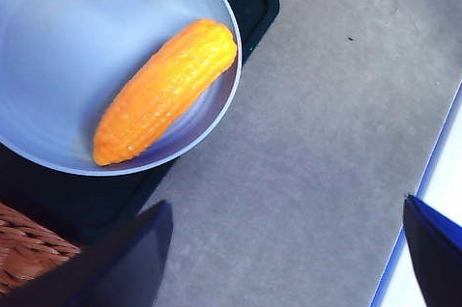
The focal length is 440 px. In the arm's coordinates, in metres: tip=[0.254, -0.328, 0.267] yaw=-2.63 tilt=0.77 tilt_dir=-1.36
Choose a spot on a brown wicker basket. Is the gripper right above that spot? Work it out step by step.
Brown wicker basket: pixel (14, 249)
Where the gripper would land: (206, 252)
Error right in the picture ≈ -0.120 m
Error up in the picture ≈ -0.001 m
Picture right, in the arm's axes = (cos(yaw), sin(yaw)) = (cos(-2.63), sin(-2.63)) = (-0.872, -0.490)
Picture up, in the arm's axes = (-sin(yaw), cos(yaw)) = (0.490, -0.872)
Move = error right × picture right + error up × picture up = -0.120 × (-0.872, -0.490) + (-0.001) × (0.490, -0.872) = (0.104, 0.060) m
New position = tip + move = (0.254, -0.328) + (0.104, 0.060) = (0.358, -0.268) m
Length of the move = √(0.104² + 0.060²) = 0.120 m
Lined up (within 0.02 m)? 0.120 ≥ 0.02, so no
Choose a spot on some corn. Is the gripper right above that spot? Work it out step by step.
Corn: pixel (162, 90)
Where the gripper would land: (206, 252)
Error right in the picture ≈ -0.044 m
Error up in the picture ≈ 0.110 m
Picture right, in the arm's axes = (cos(yaw), sin(yaw)) = (cos(-2.63), sin(-2.63)) = (-0.872, -0.490)
Picture up, in the arm's axes = (-sin(yaw), cos(yaw)) = (0.490, -0.872)
Move = error right × picture right + error up × picture up = -0.044 × (-0.872, -0.490) + 0.110 × (0.490, -0.872) = (0.092, -0.074) m
New position = tip + move = (0.254, -0.328) + (0.092, -0.074) = (0.346, -0.402) m
Length of the move = √(0.092² + (-0.074)²) = 0.118 m
Lined up (within 0.02 m)? 0.118 ≥ 0.02, so no
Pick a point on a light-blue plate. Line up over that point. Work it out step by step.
Light-blue plate: pixel (74, 8)
Where the gripper would land: (206, 252)
Error right in the picture ≈ -0.119 m
Error up in the picture ≈ 0.186 m
Picture right, in the arm's axes = (cos(yaw), sin(yaw)) = (cos(-2.63), sin(-2.63)) = (-0.872, -0.490)
Picture up, in the arm's axes = (-sin(yaw), cos(yaw)) = (0.490, -0.872)
Move = error right × picture right + error up × picture up = -0.119 × (-0.872, -0.490) + 0.186 × (0.490, -0.872) = (0.195, -0.104) m
New position = tip + move = (0.254, -0.328) + (0.195, -0.104) = (0.449, -0.432) m
Length of the move = √(0.195² + (-0.104)²) = 0.221 m
Lined up to begin with (within 0.02 m)? 0.221 ≥ 0.02, so no
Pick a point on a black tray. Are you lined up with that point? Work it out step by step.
Black tray: pixel (76, 206)
Where the gripper would land: (206, 252)
Error right in the picture ≈ -0.097 m
Error up in the picture ≈ 0.032 m
Picture right, in the arm's axes = (cos(yaw), sin(yaw)) = (cos(-2.63), sin(-2.63)) = (-0.872, -0.490)
Picture up, in the arm's axes = (-sin(yaw), cos(yaw)) = (0.490, -0.872)
Move = error right × picture right + error up × picture up = -0.097 × (-0.872, -0.490) + 0.032 × (0.490, -0.872) = (0.100, 0.020) m
New position = tip + move = (0.254, -0.328) + (0.100, 0.020) = (0.354, -0.308) m
Length of the move = √(0.100² + 0.020²) = 0.102 m
Lined up (within 0.02 m)? 0.102 ≥ 0.02, so no
